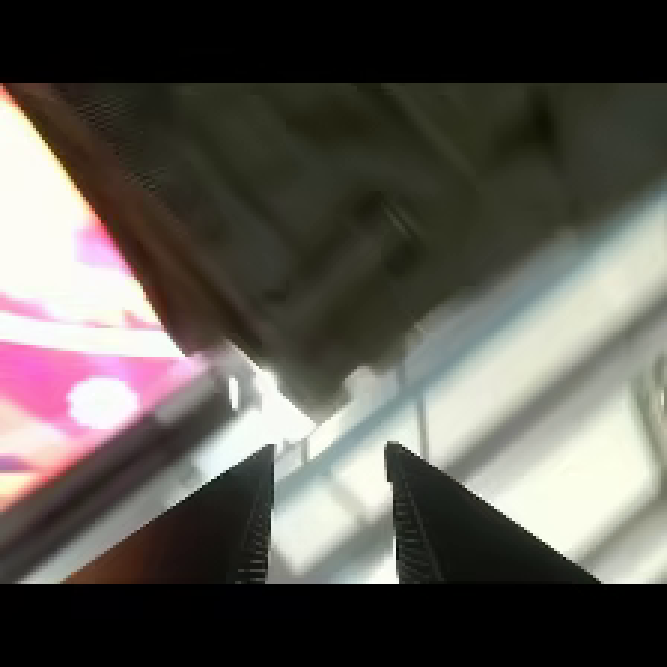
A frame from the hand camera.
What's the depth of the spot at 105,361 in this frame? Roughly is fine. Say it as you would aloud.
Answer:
Twelve inches.
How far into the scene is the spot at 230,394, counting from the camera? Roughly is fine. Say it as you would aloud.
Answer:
Thirteen inches.
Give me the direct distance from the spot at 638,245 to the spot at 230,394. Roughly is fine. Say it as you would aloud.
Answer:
Nine inches.
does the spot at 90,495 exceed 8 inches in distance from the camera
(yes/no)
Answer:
Yes.
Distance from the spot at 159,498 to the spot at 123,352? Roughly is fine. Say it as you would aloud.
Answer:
Three inches.
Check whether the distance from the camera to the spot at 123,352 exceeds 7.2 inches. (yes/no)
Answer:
Yes.
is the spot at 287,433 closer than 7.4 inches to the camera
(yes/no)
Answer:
No.
